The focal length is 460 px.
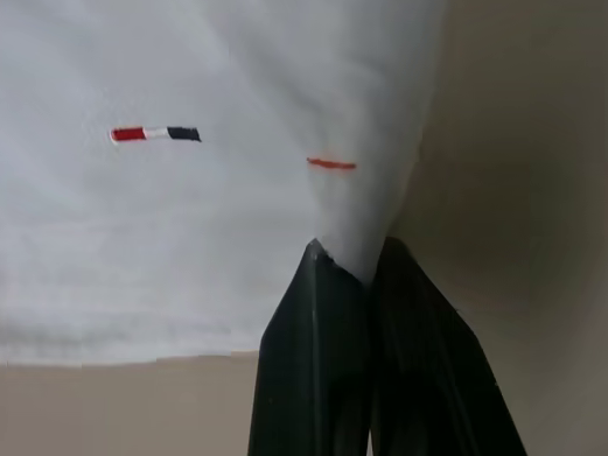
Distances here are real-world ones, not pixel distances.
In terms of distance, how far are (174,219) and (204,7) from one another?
0.171 feet

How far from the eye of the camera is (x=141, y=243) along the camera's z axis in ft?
0.394

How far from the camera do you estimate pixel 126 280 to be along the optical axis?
0.405ft

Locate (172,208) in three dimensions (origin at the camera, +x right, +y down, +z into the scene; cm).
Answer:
(-3.3, -0.5, 11.6)

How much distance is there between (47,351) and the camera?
0.136 meters

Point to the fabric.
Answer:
(166, 77)

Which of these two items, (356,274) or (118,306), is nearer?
(356,274)

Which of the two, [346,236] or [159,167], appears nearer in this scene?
[346,236]

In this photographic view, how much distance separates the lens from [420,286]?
0.231 feet

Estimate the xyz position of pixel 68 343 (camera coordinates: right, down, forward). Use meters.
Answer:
(-0.068, 0.033, 0.133)

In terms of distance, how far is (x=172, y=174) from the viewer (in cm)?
11.4

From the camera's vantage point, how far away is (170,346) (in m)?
0.123

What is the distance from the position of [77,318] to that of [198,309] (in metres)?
0.039

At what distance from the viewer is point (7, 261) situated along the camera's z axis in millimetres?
134

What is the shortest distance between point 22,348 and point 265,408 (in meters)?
0.111

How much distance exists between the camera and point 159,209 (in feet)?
0.383

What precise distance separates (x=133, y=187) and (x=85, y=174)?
0.015m
